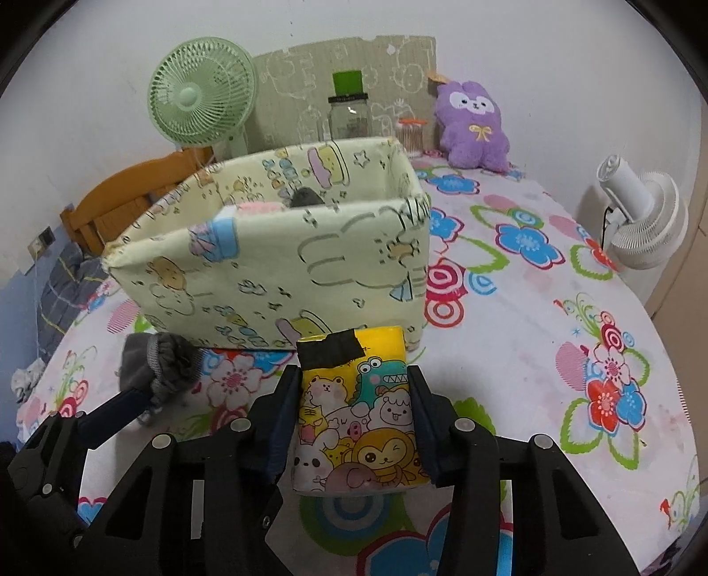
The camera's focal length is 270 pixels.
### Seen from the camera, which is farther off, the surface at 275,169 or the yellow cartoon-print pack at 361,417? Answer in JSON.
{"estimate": "surface at 275,169"}

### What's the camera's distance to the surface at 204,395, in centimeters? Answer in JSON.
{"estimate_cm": 15.8}

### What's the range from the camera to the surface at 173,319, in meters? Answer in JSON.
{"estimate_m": 0.151}

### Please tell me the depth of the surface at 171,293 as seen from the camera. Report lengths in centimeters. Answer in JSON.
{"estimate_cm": 13.6}

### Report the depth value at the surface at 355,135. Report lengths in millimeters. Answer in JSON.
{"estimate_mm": 416}

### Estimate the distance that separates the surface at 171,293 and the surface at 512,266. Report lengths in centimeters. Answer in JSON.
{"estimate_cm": 26.7}

